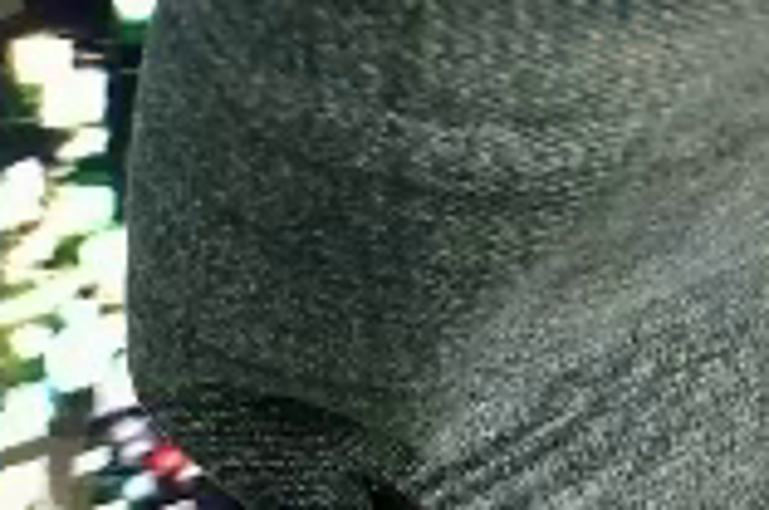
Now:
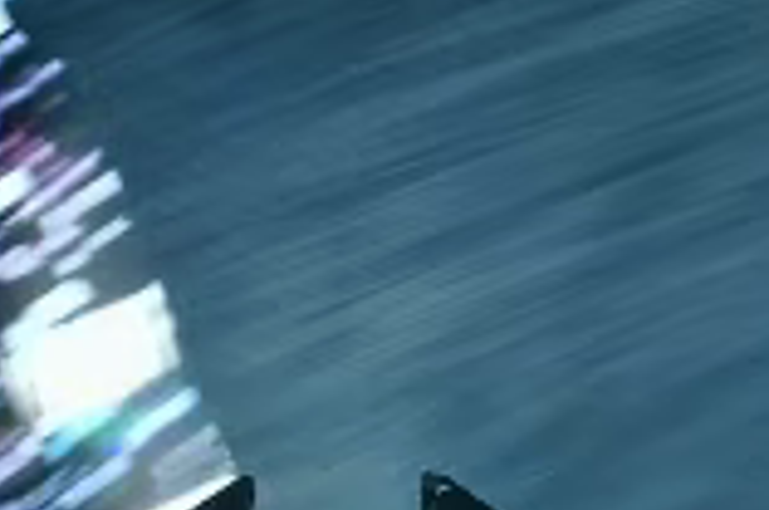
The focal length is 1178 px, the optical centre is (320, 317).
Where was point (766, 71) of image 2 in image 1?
out of view
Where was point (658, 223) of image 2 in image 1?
out of view
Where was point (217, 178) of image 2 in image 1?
out of view
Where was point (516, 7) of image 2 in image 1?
out of view
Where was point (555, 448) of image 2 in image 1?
out of view
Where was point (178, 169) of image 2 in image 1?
out of view
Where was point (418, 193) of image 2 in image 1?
out of view
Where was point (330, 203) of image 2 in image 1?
out of view
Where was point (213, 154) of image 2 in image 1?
out of view
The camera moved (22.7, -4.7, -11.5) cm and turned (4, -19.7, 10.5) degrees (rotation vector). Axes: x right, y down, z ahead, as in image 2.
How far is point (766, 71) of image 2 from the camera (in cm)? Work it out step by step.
In image 1: out of view, so can't triangulate
Depth by eye: about 31.3 cm
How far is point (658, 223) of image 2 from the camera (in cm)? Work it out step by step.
In image 1: out of view, so can't triangulate
Depth by eye: about 32.3 cm
